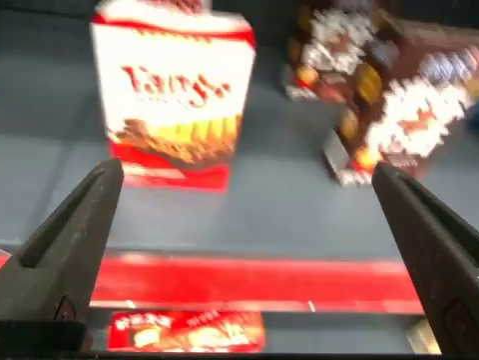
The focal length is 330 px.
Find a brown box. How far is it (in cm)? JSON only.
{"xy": [433, 66], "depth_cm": 25.1}
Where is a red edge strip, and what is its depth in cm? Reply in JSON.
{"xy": [145, 280], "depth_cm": 25.4}
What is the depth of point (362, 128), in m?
0.294
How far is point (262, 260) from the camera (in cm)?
26.9
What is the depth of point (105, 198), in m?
0.109
